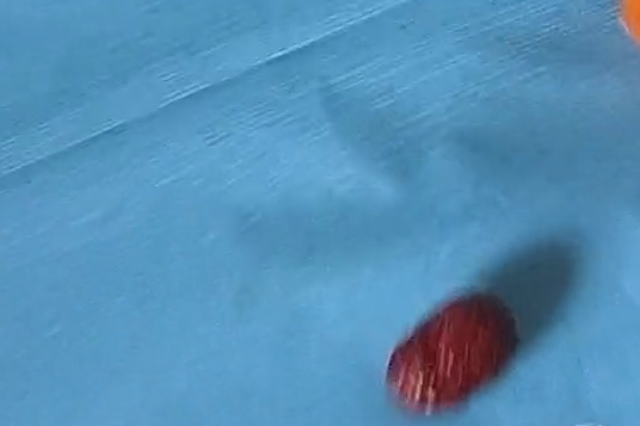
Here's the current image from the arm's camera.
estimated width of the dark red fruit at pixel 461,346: 2.0 cm
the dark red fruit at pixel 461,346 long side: 3.3 cm
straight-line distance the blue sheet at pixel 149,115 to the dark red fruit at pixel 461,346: 11.4 cm
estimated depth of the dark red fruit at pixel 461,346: 19.7 cm
